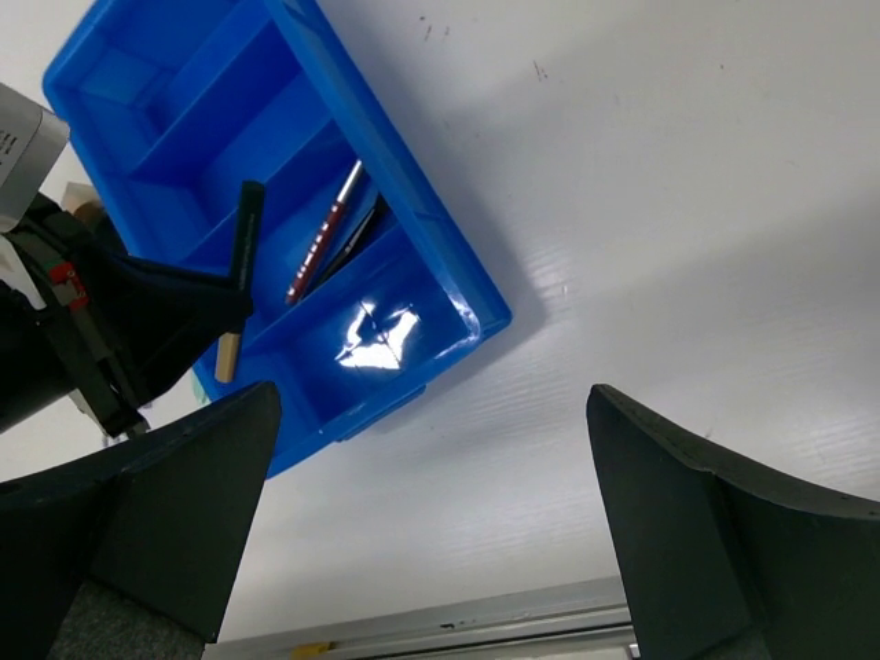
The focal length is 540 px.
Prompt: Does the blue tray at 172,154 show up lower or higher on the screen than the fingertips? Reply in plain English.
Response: In the frame, the blue tray at 172,154 appears higher than the fingertips.

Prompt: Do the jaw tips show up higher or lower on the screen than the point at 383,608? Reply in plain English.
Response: In the frame, the jaw tips appear higher than the point at 383,608.

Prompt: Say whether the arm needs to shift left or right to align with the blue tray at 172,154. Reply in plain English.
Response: My answer: left.

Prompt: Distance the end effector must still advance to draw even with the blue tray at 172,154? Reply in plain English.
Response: Something like 284 mm.

